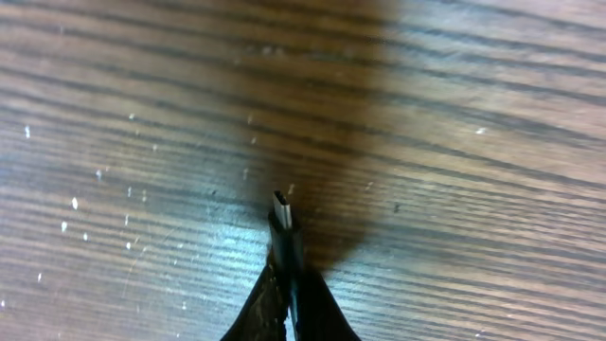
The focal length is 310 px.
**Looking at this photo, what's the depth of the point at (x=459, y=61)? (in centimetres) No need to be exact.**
approx. 7 cm

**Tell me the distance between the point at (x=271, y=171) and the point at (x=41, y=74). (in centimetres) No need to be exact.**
approx. 6 cm

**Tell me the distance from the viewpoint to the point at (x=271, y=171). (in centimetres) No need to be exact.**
approx. 8 cm

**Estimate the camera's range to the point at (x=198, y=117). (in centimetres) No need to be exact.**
approx. 8 cm

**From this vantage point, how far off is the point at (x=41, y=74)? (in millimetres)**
approx. 74 mm

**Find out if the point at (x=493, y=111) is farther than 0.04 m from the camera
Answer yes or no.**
yes

